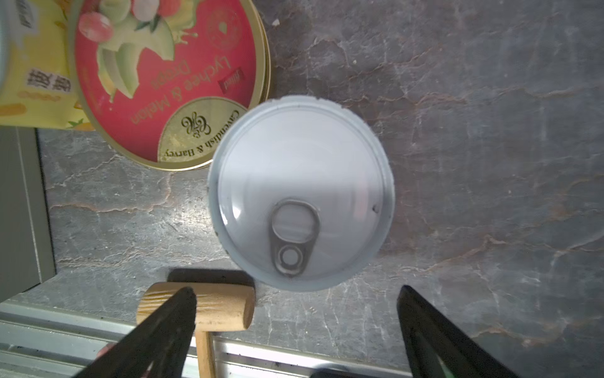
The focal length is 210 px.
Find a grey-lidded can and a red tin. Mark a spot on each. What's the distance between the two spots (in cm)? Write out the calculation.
Grey-lidded can: at (300, 193), depth ≈ 8.7 cm
Red tin: at (170, 75), depth ≈ 10.3 cm
Gap in the image plane ≈ 8.2 cm
Depth gap = 10.3 - 8.7 = 1.6 cm
Total distance = √(gap in the image plane² + depth gap²) = √(8.2² + 1.6²) = 8.4 cm
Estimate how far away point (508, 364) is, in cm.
15.6
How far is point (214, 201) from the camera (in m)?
0.09
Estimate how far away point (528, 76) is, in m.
0.13
